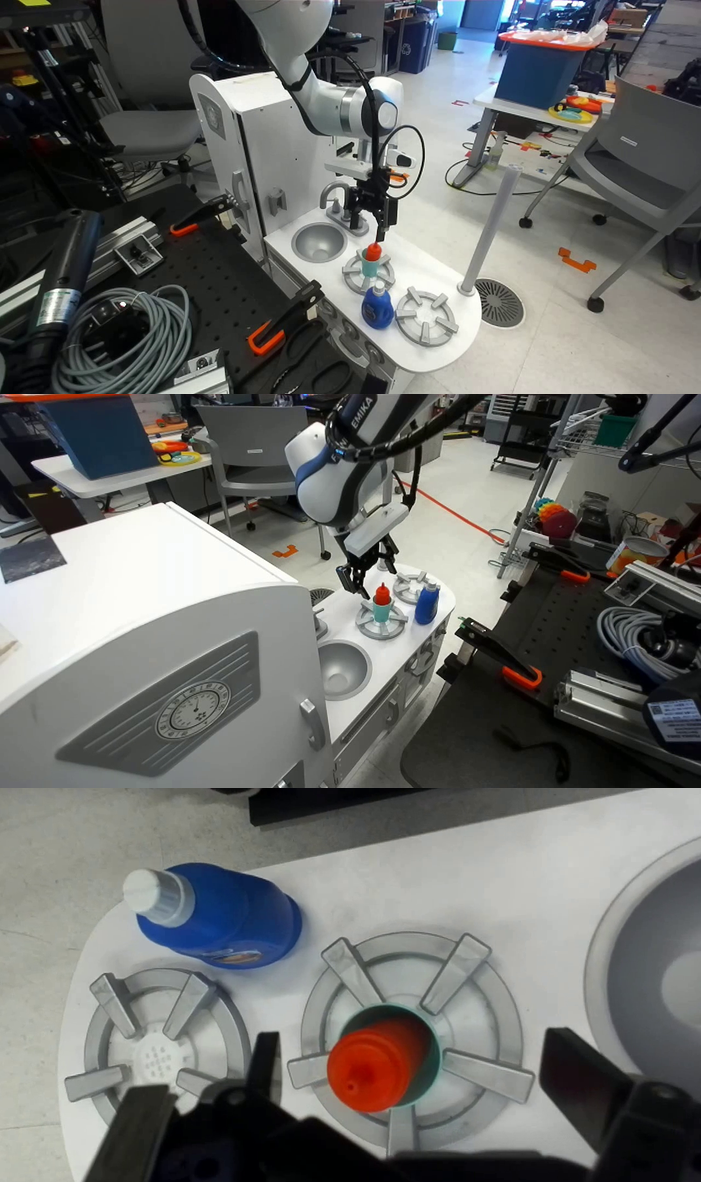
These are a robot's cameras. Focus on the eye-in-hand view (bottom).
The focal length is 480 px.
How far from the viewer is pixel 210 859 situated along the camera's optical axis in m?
0.836

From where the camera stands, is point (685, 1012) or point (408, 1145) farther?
point (685, 1012)

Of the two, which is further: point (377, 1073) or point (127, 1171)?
point (377, 1073)

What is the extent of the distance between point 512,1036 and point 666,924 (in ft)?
0.375

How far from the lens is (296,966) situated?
0.319 metres

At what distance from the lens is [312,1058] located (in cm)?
28.8

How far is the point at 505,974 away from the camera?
0.954 feet

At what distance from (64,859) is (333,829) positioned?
0.533m

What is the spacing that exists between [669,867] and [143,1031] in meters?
0.341

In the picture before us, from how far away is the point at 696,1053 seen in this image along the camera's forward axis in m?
0.290

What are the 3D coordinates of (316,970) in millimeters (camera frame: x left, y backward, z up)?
(23, -317, 10)

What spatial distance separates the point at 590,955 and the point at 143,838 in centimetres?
81.9

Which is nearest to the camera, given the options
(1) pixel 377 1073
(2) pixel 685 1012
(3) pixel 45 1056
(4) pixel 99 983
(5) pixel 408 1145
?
(1) pixel 377 1073

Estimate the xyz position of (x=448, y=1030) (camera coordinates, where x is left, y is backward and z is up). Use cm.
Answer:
(-5.8, -29.0, -2.8)

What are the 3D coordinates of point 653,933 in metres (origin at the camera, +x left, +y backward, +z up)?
(-0.177, -0.292, 0.030)

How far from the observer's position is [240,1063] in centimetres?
31.5

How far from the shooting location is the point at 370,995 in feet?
0.930

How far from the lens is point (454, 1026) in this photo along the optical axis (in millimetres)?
290

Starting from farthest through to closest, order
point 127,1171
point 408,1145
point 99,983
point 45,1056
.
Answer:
point 45,1056, point 99,983, point 408,1145, point 127,1171

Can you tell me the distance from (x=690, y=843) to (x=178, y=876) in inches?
10.63

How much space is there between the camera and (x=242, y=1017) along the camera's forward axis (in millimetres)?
325

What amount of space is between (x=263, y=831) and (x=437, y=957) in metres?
0.610
